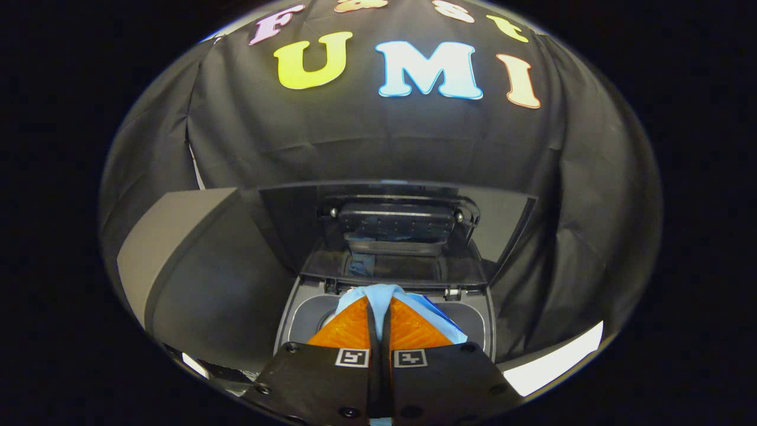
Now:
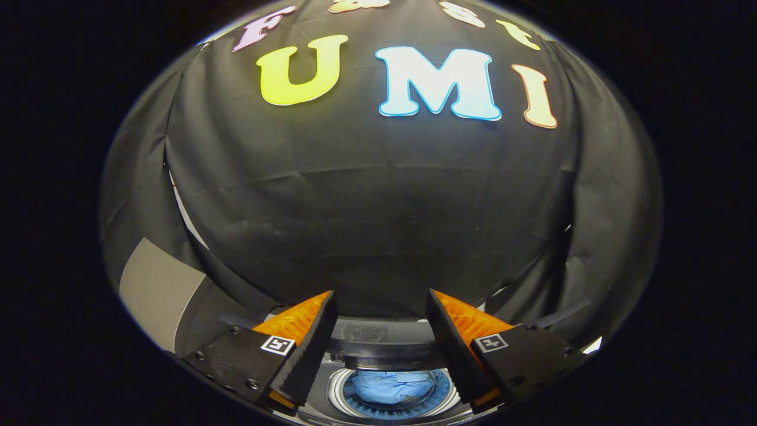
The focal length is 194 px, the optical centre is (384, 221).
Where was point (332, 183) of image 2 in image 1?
[339, 151]
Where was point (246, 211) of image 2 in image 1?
[261, 178]
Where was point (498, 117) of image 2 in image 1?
[479, 96]
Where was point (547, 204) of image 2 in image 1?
[535, 176]
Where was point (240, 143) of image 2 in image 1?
[259, 120]
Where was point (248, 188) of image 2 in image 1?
[265, 158]
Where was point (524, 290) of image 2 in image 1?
[518, 263]
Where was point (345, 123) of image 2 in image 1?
[350, 102]
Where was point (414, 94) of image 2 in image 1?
[408, 79]
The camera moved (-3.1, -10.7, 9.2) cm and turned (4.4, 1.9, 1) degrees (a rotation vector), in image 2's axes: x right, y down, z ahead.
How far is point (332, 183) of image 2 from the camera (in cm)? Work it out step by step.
Same point in image 1: (339, 151)
Lens distortion: too large to triangulate
Estimated depth ≈ 60.2 cm
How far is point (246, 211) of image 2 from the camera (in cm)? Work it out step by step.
Same point in image 1: (261, 178)
Lens distortion: too large to triangulate
Estimated depth ≈ 61.0 cm
